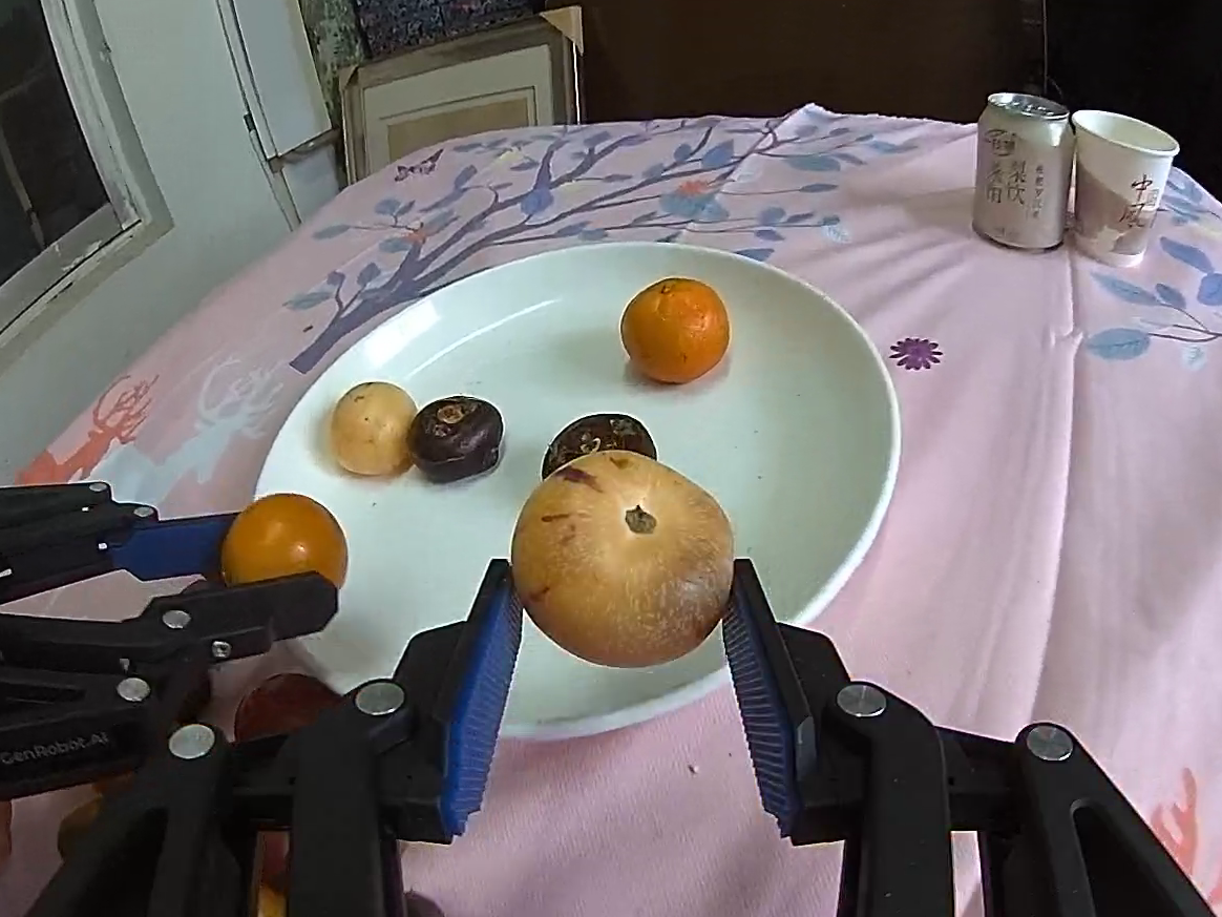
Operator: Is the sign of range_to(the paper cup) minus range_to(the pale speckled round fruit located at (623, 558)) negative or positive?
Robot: positive
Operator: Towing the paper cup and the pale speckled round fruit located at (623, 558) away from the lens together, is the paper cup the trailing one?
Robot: no
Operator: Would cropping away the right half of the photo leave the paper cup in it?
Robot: no
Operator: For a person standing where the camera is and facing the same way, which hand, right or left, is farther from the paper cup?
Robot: left
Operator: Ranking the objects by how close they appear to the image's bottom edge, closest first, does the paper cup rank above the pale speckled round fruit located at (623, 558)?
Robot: no
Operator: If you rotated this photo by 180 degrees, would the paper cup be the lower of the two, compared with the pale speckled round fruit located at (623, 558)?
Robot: yes
